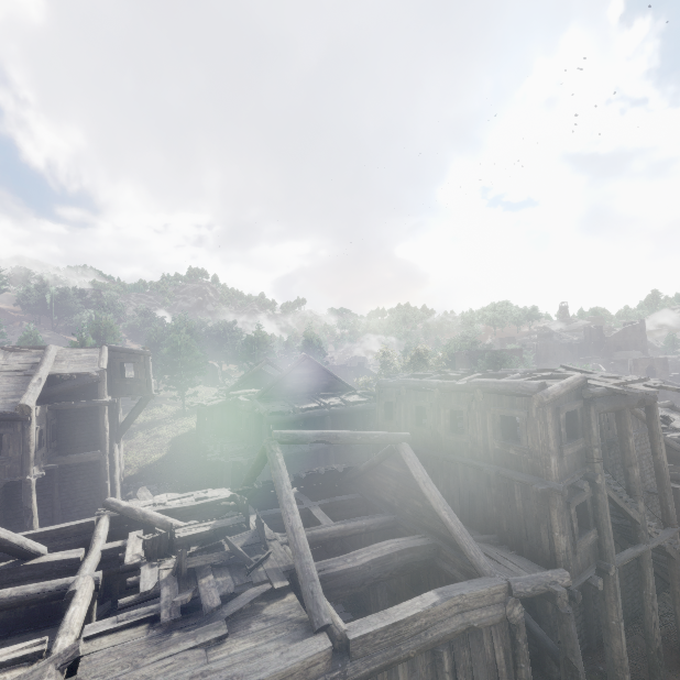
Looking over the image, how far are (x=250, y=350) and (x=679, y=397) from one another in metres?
59.9

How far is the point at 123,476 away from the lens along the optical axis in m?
24.9

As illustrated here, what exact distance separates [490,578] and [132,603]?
8.48 m

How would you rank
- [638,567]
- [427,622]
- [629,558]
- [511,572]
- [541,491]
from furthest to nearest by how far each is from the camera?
[638,567], [629,558], [541,491], [511,572], [427,622]

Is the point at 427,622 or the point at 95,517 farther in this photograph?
the point at 95,517

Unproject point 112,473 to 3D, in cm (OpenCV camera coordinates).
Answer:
(-1322, 784, 2037)

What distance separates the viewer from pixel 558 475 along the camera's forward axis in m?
10.7

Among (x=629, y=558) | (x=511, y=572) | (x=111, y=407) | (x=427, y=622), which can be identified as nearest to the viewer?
(x=427, y=622)

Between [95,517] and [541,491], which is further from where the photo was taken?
[95,517]

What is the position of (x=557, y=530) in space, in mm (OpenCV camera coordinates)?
(6387, 5646, 10320)

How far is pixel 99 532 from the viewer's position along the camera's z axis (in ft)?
36.9

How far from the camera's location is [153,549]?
31.2 feet

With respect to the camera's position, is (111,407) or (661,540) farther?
(111,407)

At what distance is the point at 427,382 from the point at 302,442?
6.54 m

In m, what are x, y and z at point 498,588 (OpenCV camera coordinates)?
(3.83, 6.01, 8.44)

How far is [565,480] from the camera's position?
1064cm

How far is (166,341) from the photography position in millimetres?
48482

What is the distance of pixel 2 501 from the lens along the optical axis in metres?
17.8

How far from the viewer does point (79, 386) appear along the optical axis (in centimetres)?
1826

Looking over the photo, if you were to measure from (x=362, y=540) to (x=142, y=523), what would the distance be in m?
8.60

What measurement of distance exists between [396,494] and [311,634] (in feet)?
20.5

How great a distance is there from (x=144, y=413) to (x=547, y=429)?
41.3 m

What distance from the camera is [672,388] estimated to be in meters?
12.6
